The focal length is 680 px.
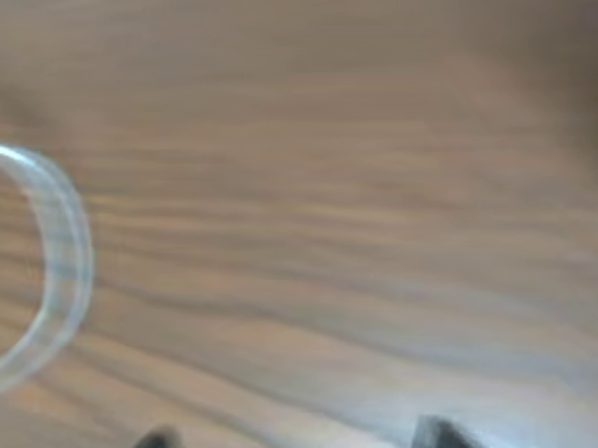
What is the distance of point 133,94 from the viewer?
9.83 inches

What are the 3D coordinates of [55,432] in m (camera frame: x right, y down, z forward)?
(-0.098, 0.084, 0.264)

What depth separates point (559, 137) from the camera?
174 mm

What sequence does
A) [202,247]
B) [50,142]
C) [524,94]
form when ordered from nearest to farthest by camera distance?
[524,94]
[202,247]
[50,142]

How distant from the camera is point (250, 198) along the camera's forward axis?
0.727ft

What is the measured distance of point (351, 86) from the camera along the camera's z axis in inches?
8.06

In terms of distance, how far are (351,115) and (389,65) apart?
0.059 ft

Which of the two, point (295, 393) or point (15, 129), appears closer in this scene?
point (295, 393)

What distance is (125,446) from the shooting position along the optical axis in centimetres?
24.4

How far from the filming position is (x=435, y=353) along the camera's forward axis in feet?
0.61

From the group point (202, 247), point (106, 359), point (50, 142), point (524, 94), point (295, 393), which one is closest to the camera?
point (524, 94)

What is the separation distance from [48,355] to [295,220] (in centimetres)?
12.6

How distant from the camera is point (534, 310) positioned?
0.574 ft

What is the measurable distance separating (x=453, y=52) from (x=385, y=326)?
0.08m

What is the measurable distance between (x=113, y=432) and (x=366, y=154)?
14.2 centimetres

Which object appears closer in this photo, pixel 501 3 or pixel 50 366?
pixel 501 3

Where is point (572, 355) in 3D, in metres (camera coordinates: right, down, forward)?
(0.069, 0.033, 0.170)

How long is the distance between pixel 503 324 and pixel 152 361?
0.410 feet

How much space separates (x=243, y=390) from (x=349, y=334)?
4.4cm

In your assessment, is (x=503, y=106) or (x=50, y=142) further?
(x=50, y=142)

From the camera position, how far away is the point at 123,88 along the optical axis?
0.828 ft

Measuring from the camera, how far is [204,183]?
0.759ft

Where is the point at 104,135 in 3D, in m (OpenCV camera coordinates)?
(-0.074, -0.033, 0.256)
